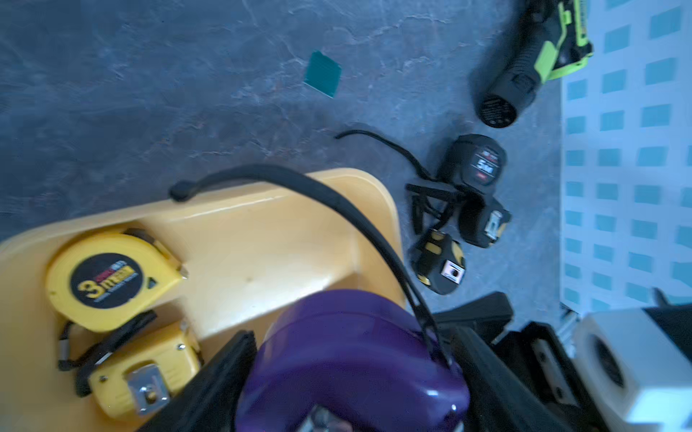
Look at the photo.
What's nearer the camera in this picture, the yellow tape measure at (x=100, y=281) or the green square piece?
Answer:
the yellow tape measure
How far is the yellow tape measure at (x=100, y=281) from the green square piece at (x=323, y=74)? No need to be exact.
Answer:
about 221 mm
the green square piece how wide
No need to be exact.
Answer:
about 30 mm
